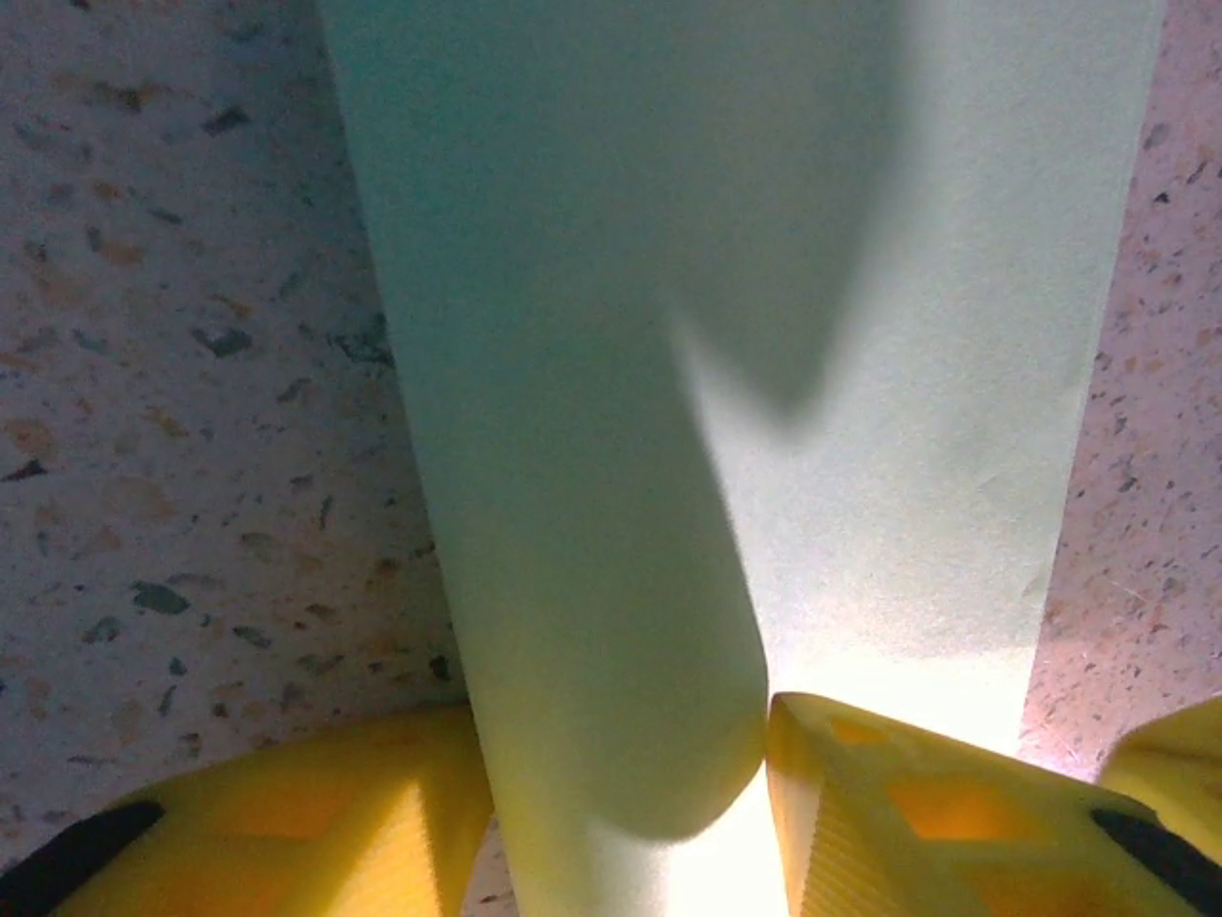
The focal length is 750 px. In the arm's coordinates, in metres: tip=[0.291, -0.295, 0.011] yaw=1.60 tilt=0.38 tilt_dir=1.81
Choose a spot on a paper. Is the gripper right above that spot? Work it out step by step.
Paper: pixel (745, 276)
Where the gripper would land: (621, 730)
Gap right in the picture: about 0.014 m
Gap up in the picture: about 0.056 m
Picture right, in the arm's axes = (cos(yaw), sin(yaw)) = (cos(1.60), sin(1.60)) = (-0.029, 1.000)
Picture up, in the arm's axes = (-sin(yaw), cos(yaw)) = (-1.000, -0.029)
Move = gap right * picture right + gap up * picture up = 0.014 * (-0.029, 1.000) + 0.056 * (-1.000, -0.029) = (-0.056, 0.012) m
New position = tip + move = (0.291, -0.295) + (-0.056, 0.012) = (0.235, -0.283) m
Length of the move = sqrt((-0.056)^2 + 0.012^2) = 0.057 m
Lined up (within 0.02 m)? 0.057 >= 0.02, so no
